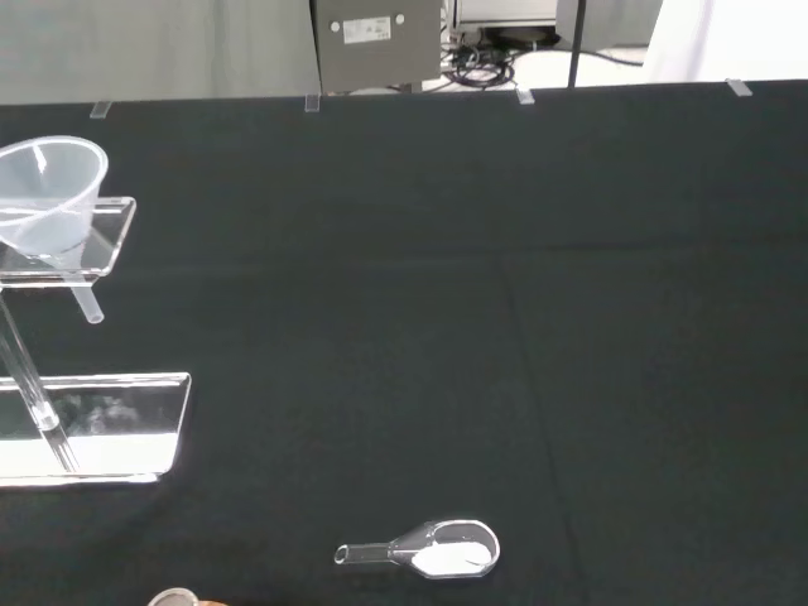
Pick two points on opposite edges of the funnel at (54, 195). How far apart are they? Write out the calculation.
Physical span ≈ 8.1 cm
Edges: (54, 136), (54, 265)
Span in pixels = 265 − 136 = 129 px
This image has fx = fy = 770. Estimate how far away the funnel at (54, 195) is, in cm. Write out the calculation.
Depth = focal length × physical span ÷ span in pixels = 770 × 8.1 ÷ 129 = 48.3 cm
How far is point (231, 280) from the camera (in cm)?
71.6
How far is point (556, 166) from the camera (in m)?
0.865
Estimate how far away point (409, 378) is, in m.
0.628
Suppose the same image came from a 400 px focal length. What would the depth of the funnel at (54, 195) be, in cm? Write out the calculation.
Depth = focal length × physical span ÷ span in pixels = 400 × 8.1 ÷ 129 = 25.1 cm
